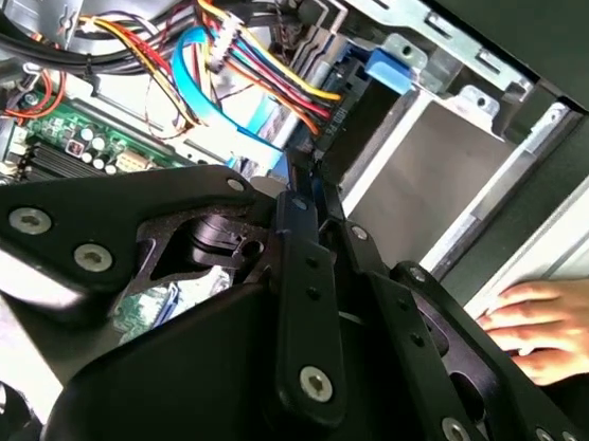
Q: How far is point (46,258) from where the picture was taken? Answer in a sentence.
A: The z-distance from the camera to point (46,258) is 6 centimeters.
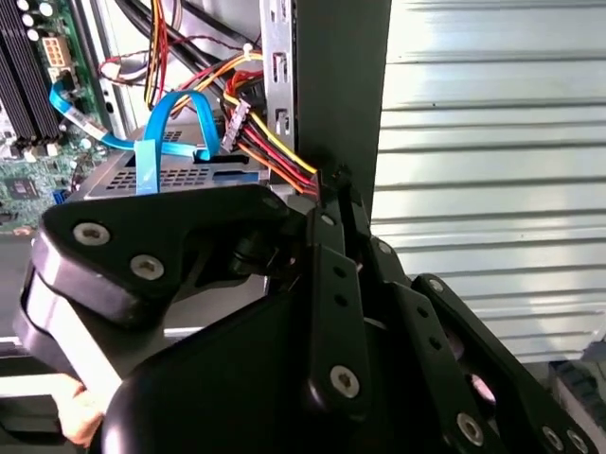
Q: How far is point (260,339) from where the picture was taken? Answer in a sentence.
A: The z-distance from the camera to point (260,339) is 8 centimeters.
